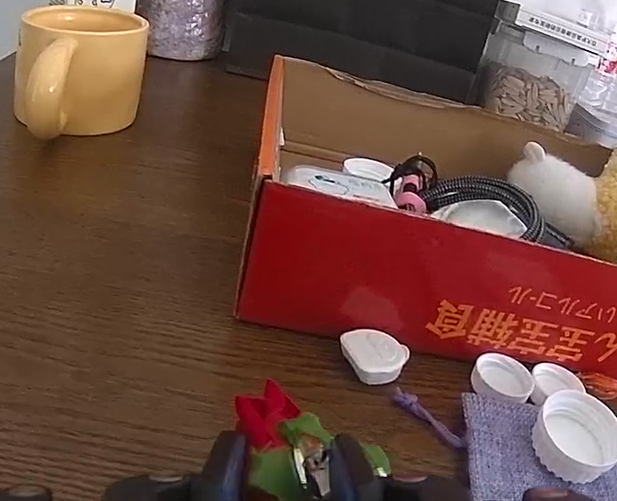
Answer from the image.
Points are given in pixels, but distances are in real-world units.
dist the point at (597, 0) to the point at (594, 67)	5 inches
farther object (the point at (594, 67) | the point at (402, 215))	the point at (594, 67)
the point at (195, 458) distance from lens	8 inches
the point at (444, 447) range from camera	10 inches
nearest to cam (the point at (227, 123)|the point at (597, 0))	the point at (227, 123)
